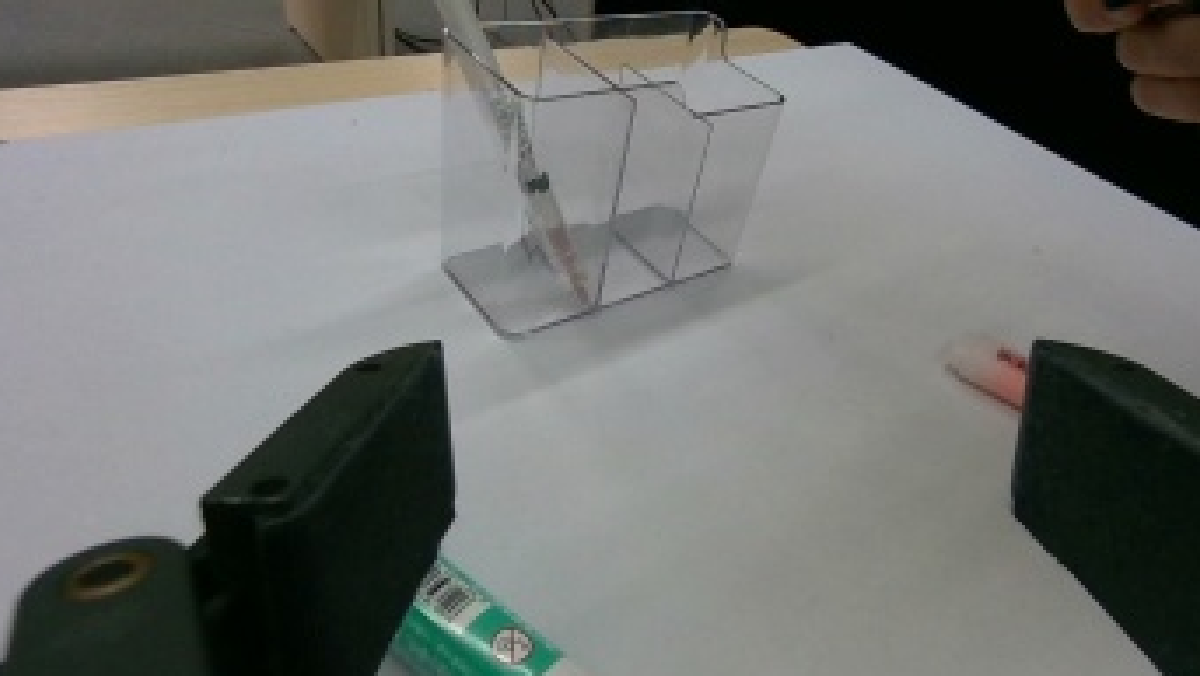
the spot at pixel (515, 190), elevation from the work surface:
7 centimeters
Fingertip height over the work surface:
13 centimeters
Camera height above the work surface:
20 centimeters
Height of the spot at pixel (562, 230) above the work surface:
5 centimeters
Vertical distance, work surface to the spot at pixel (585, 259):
3 centimeters
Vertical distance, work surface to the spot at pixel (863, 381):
0 centimeters
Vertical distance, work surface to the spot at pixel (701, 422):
0 centimeters
